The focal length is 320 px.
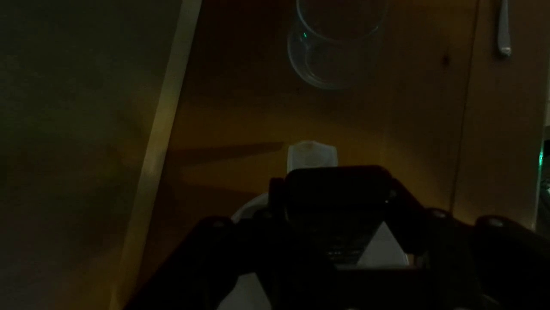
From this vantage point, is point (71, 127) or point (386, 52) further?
point (386, 52)

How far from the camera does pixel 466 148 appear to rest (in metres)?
0.33

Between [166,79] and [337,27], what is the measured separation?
18.2 cm

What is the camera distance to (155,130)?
12.87 inches

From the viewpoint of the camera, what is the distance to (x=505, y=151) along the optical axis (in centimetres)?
32.5

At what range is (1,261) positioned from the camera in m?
0.18

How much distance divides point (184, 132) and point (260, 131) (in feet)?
0.29

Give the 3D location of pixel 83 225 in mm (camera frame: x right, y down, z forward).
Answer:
(-151, 53, 246)

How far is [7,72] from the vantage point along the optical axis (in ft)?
0.53

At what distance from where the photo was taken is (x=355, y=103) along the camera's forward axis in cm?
34.7

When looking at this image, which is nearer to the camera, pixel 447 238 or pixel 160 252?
pixel 447 238

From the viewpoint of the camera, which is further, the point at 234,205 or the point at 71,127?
the point at 234,205

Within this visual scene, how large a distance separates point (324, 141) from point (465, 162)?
0.15 meters

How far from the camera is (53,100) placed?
0.19 m

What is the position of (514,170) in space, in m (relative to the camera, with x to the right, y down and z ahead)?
(0.242, 0.014, 0.322)

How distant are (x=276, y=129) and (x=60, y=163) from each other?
20.4cm

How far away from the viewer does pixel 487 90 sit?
1.101 feet

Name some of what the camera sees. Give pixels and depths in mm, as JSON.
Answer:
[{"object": "remote", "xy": [333, 233], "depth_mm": 161}]
